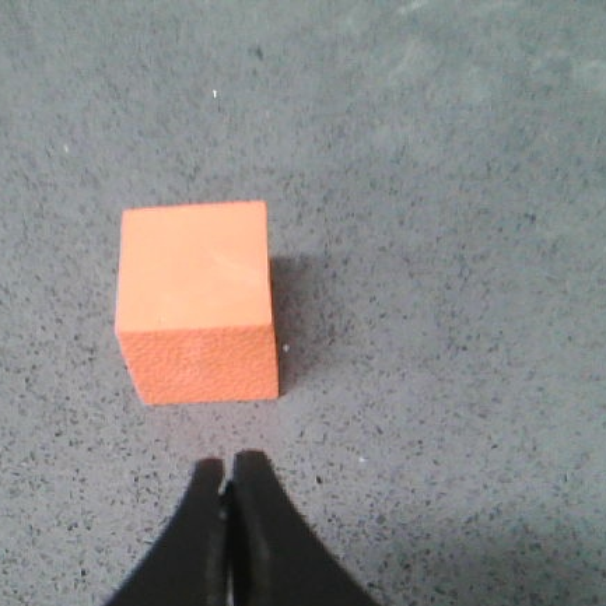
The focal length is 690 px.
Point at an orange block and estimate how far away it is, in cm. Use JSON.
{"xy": [195, 322], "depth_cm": 25.1}
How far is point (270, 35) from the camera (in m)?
0.452
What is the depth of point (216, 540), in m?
0.086
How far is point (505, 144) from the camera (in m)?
0.376
